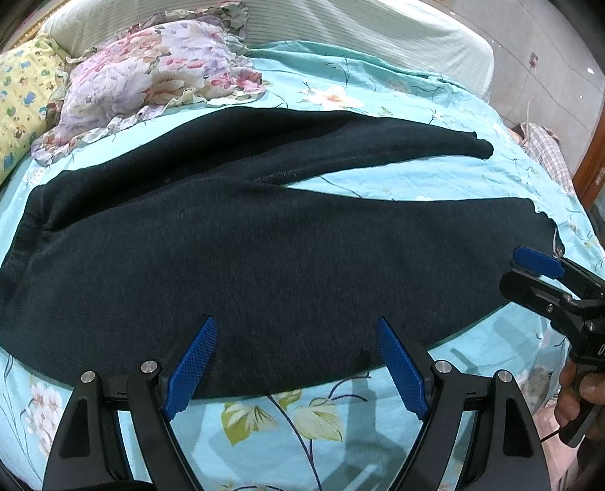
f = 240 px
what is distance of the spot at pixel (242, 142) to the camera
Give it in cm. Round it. Around 22 centimeters
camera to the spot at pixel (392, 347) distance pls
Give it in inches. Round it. Around 4 inches
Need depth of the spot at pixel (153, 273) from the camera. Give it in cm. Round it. Around 14 centimeters
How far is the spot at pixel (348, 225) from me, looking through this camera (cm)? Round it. Around 19 centimeters
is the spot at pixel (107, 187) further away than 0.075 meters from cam Yes
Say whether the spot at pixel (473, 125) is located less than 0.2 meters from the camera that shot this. No
